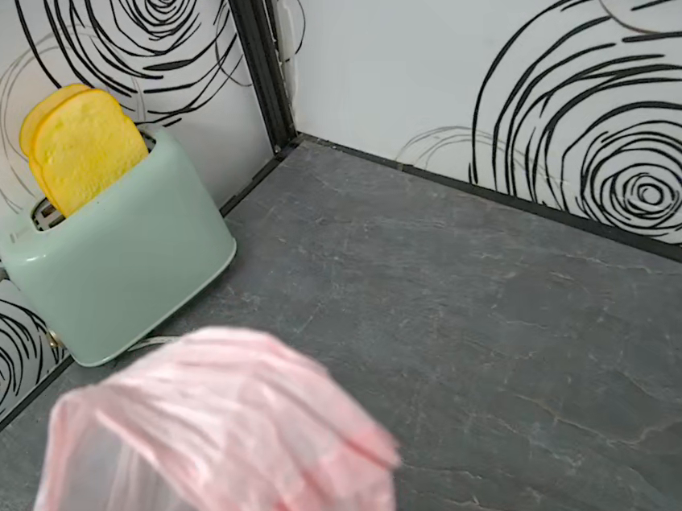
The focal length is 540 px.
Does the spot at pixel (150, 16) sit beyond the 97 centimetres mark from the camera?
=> no
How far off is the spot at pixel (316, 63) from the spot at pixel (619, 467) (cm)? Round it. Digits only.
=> 53
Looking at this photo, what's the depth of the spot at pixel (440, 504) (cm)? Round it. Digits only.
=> 43
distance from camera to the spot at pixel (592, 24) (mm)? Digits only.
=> 534
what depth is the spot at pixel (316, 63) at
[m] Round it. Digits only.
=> 0.74
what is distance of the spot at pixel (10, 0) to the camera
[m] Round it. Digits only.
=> 0.48
